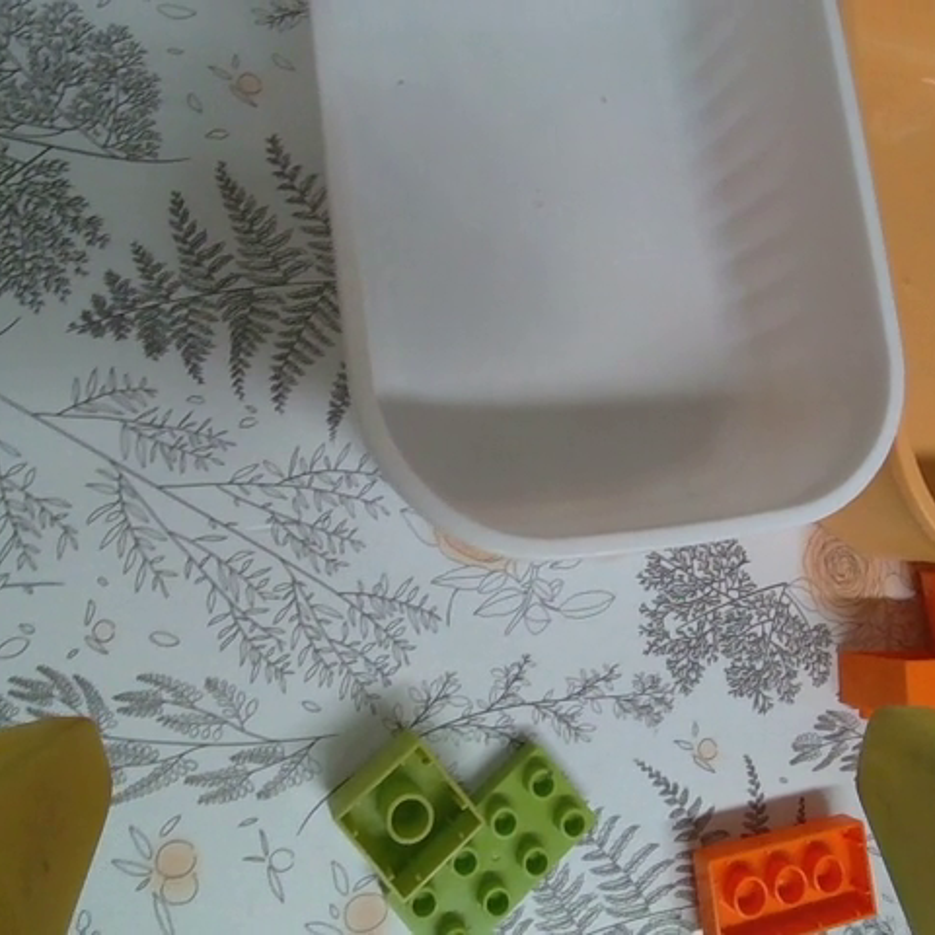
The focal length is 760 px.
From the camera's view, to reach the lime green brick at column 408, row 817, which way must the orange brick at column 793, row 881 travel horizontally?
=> left
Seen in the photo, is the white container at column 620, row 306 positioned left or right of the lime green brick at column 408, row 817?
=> right
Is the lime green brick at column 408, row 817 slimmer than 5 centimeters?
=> Yes.
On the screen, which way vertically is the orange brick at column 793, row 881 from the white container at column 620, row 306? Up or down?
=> down
